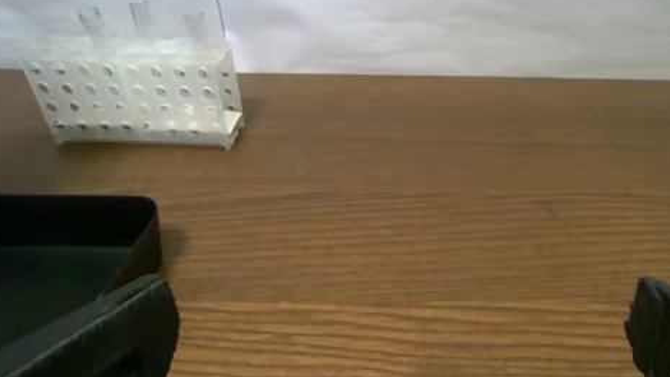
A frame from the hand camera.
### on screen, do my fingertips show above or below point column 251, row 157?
Below.

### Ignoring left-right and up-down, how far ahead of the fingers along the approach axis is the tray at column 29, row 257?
Around 151mm.

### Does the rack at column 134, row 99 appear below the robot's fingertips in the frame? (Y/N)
N.

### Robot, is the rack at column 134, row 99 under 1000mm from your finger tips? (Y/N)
Y.

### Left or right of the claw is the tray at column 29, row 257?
Left.

